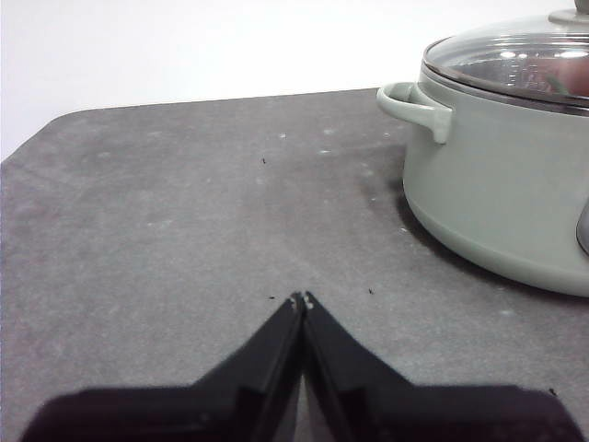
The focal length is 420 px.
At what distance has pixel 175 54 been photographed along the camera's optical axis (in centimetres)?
72.0

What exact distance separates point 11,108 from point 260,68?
0.437 metres

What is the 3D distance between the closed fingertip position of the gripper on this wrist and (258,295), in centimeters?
18.9

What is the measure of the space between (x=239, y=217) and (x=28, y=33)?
552mm

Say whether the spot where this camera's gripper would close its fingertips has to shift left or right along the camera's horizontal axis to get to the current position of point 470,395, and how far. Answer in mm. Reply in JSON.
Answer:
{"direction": "right", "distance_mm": 22}

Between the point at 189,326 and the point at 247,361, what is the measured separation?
0.221m

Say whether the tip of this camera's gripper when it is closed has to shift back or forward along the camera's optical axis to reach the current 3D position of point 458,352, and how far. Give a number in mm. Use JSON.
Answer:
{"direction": "forward", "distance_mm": 130}

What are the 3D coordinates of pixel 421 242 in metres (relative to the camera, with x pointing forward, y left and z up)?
(0.361, -0.104, -0.018)

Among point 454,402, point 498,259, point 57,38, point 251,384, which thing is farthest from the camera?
point 57,38

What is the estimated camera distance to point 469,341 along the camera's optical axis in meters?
0.269

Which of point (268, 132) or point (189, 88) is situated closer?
point (268, 132)

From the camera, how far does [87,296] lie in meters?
0.325

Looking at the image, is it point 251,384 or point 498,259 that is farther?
point 498,259

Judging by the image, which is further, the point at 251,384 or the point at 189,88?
the point at 189,88

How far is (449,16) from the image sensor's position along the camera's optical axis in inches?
29.08

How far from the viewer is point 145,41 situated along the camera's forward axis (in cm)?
70.4

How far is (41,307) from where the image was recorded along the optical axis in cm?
31.7

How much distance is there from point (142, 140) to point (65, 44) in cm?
25.3

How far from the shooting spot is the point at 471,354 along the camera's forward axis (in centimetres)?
26.0

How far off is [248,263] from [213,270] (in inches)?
1.17

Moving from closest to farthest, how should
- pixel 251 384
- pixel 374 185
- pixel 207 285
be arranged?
pixel 251 384 < pixel 207 285 < pixel 374 185

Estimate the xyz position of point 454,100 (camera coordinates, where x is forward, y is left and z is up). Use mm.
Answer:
(273, -100, 79)

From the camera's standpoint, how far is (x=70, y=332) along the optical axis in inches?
11.55

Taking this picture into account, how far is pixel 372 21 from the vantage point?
729mm

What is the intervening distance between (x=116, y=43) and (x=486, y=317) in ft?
2.296

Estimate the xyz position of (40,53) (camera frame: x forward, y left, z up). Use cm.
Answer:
(69.1, 43.0, 27.7)

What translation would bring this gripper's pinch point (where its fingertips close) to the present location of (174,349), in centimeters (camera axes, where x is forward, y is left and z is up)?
(14.3, 8.3, -5.7)
